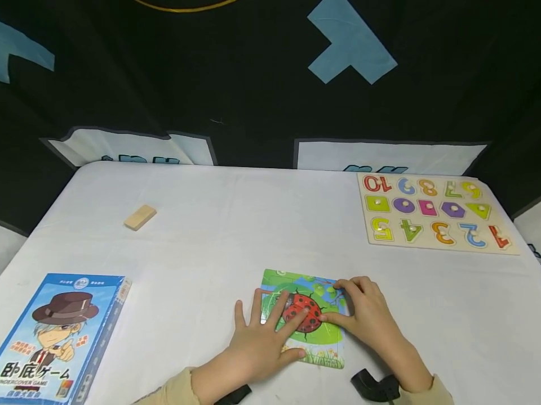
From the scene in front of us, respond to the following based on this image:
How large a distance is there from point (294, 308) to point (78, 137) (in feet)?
1.993

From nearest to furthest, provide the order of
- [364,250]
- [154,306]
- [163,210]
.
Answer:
[154,306]
[364,250]
[163,210]

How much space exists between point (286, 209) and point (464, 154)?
1.403ft

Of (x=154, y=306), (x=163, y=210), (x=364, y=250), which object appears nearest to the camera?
(x=154, y=306)

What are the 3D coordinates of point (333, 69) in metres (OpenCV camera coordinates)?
(0.107, -0.251, 0.462)

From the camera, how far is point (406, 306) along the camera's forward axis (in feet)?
1.499

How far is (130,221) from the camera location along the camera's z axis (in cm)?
55.3

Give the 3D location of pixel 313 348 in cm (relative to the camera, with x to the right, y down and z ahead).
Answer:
(6.5, 24.8, 41.7)

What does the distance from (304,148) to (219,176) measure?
0.221m

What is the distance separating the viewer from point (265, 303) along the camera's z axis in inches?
18.18

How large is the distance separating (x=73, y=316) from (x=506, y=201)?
2.868 feet

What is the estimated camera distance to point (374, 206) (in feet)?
1.982

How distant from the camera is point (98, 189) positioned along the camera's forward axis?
0.623 meters

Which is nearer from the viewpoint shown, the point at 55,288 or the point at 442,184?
the point at 55,288

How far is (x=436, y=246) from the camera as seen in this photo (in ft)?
1.763

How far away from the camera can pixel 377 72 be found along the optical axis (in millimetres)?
466

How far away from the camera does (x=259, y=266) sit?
0.508 meters

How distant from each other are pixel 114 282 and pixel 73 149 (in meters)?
0.383

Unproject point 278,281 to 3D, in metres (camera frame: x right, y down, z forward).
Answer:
(0.015, 0.158, 0.487)

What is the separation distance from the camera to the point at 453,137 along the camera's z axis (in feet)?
1.938

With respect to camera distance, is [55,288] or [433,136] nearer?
[55,288]

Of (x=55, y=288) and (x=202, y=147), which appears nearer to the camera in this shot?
(x=55, y=288)

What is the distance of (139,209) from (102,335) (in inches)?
10.51
